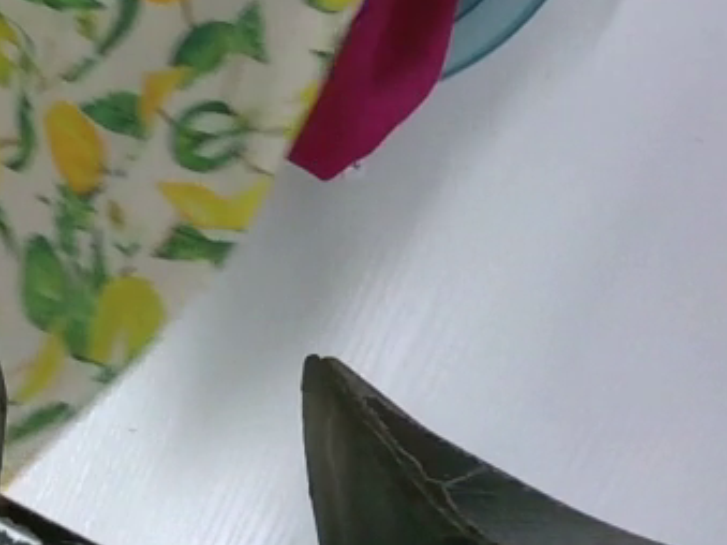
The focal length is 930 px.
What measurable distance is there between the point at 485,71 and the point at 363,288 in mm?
97

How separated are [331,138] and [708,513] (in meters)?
0.228

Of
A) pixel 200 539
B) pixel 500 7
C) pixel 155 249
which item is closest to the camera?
pixel 155 249

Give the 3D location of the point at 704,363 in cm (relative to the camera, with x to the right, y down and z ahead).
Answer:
(12.8, 3.5, 39.5)

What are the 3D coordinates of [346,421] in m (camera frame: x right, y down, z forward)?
(-0.003, 0.019, 0.119)

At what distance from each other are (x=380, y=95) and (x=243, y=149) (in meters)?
0.065

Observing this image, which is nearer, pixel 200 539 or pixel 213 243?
pixel 213 243

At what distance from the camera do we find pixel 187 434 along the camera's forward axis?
0.381m

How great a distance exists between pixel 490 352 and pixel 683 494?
9.2 centimetres

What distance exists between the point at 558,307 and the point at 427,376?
57 millimetres

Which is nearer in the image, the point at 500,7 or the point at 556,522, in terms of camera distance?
the point at 556,522

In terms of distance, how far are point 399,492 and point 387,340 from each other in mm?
291

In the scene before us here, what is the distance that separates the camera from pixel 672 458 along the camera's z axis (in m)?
0.396

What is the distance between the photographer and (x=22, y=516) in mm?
378

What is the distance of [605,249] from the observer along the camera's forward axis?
39.0 cm

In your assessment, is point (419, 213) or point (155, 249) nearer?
point (155, 249)

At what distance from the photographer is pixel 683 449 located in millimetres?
395

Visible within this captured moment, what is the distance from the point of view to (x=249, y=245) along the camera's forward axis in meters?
0.380

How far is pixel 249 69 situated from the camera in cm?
21.8

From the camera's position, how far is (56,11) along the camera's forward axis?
200 mm

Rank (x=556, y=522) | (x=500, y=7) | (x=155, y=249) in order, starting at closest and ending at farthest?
(x=556, y=522) → (x=155, y=249) → (x=500, y=7)

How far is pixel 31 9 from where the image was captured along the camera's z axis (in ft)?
0.649

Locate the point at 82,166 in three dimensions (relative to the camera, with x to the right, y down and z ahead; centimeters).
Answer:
(-6.6, -2.5, 21.2)
